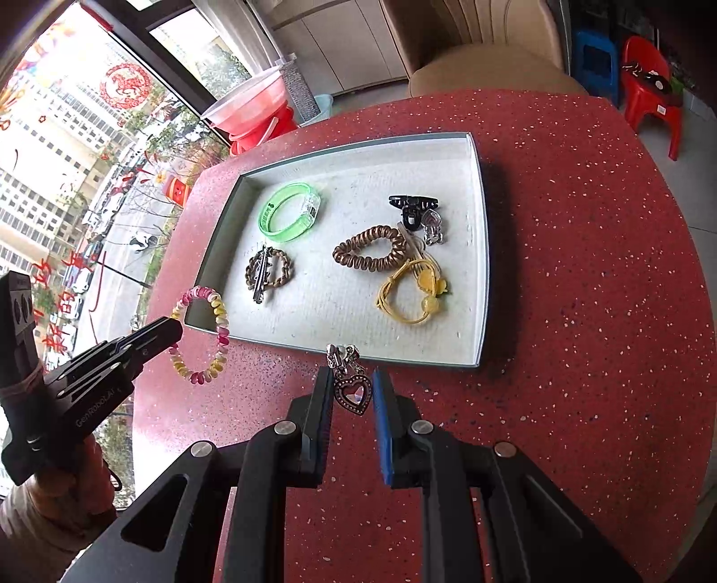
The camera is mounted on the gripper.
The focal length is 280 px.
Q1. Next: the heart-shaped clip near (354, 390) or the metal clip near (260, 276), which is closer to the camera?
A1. the heart-shaped clip

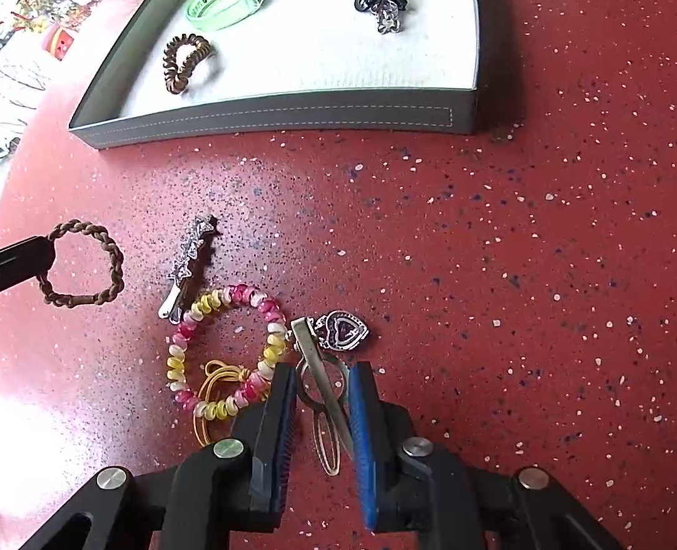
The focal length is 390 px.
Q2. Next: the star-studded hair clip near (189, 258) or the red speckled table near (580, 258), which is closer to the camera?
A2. the red speckled table

